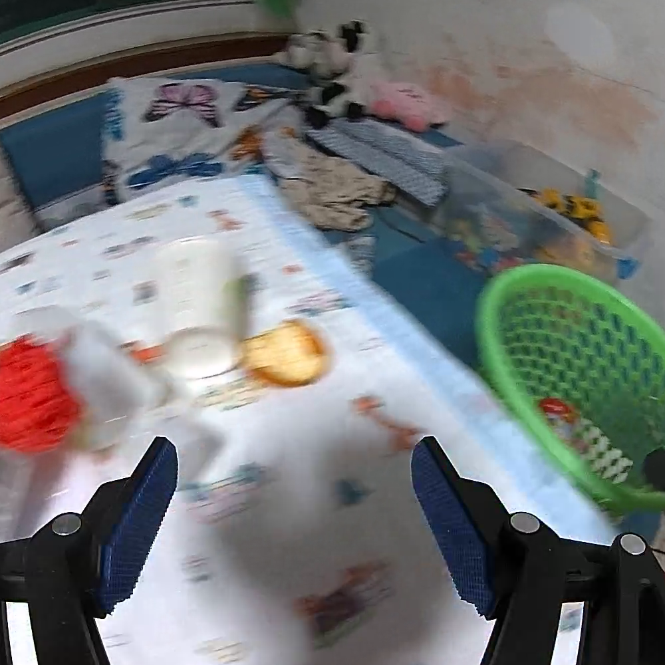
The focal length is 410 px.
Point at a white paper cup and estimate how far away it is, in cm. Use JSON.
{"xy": [198, 271], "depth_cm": 26.9}
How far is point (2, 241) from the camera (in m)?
0.818
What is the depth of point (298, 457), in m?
0.236
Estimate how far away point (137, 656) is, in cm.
14.9
